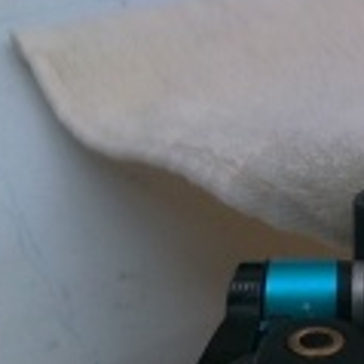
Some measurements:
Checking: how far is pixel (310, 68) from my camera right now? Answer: 23.8cm.
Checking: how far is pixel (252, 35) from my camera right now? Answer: 25.3cm.
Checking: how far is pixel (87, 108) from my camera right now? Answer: 22.9cm.
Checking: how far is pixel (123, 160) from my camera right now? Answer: 21.4cm.
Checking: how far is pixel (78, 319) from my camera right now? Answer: 18.4cm.
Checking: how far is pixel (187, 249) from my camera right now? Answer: 19.9cm.
